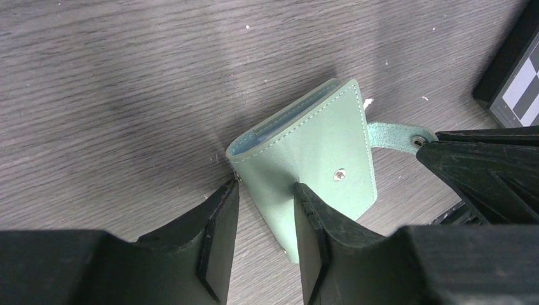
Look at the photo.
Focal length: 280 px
does the card holder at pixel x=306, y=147 fall within 4.4 cm of gripper tips
Write 1 for yes and 0 for no.
1
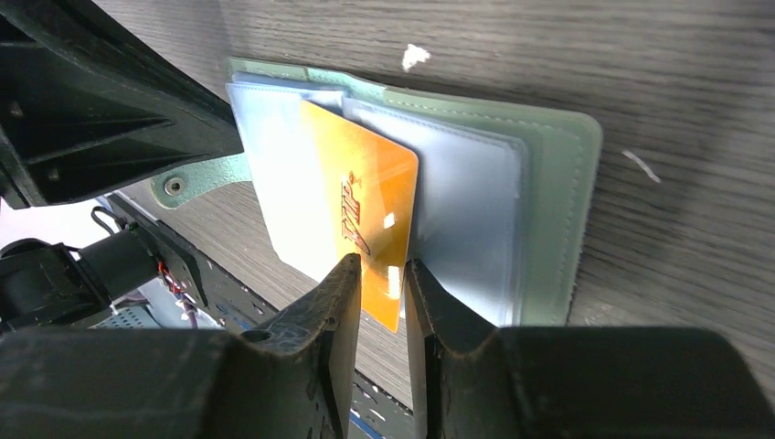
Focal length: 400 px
does the card fall within 5 cm of gripper tips
Write 1 for yes and 0 for no.
1
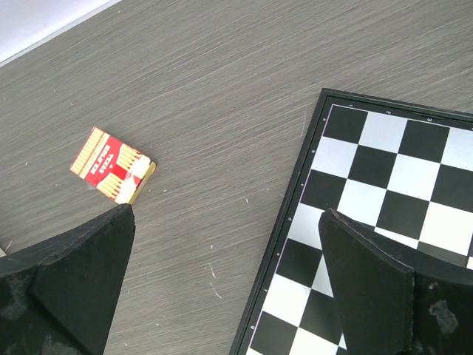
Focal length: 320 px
does the chessboard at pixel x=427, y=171 fall within 50 cm of gripper tips
Write 1 for yes and 0 for no.
1
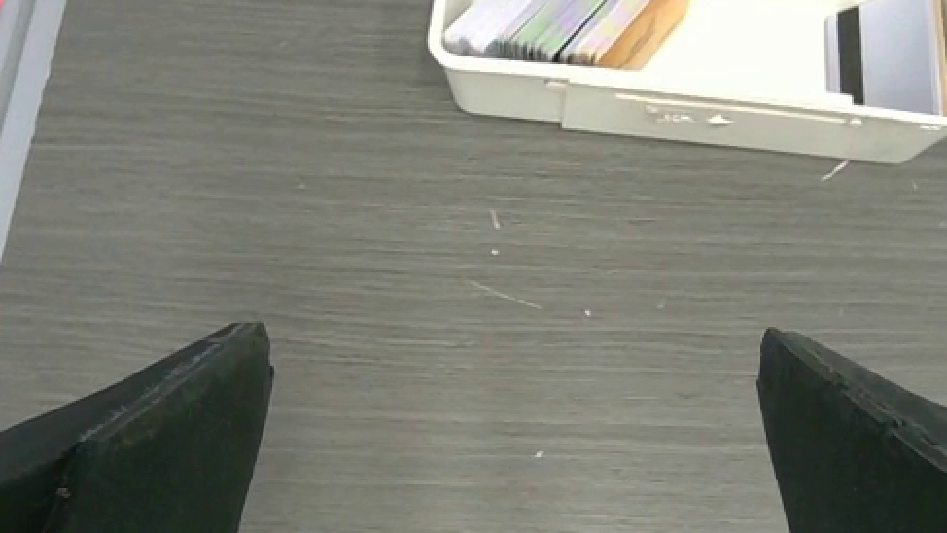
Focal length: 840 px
does the white tray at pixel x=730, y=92 fall within 20 cm of gripper tips
Write 1 for yes and 0 for no.
0
